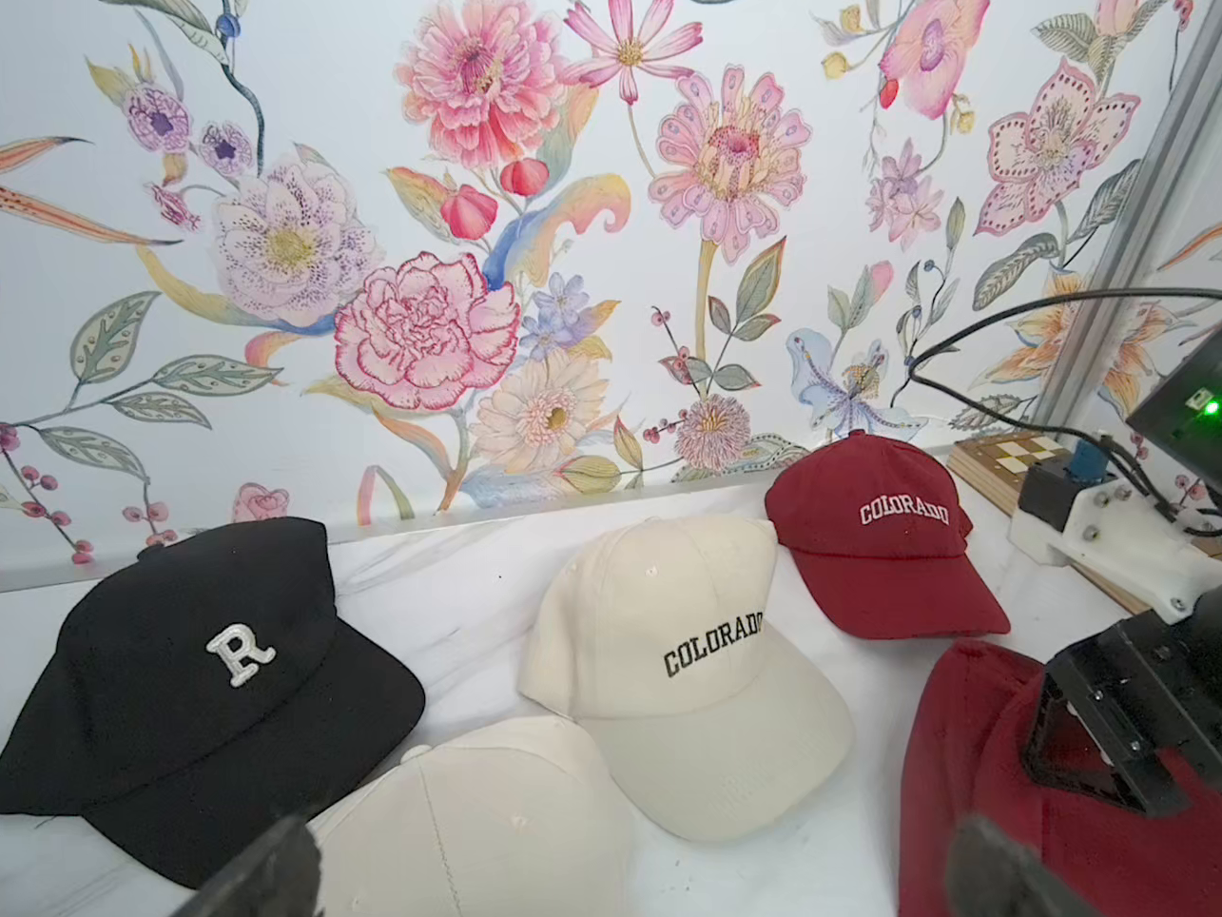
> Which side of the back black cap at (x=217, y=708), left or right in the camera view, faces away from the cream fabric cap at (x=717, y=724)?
left
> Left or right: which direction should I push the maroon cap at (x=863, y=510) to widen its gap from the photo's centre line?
right
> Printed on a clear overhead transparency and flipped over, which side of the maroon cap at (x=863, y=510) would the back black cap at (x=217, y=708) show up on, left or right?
right
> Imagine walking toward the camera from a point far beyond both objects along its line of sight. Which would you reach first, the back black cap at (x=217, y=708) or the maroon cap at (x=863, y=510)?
the maroon cap
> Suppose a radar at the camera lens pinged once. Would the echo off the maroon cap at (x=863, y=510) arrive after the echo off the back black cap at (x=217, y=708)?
yes
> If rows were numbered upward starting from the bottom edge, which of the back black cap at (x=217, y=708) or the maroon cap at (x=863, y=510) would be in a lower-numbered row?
the back black cap
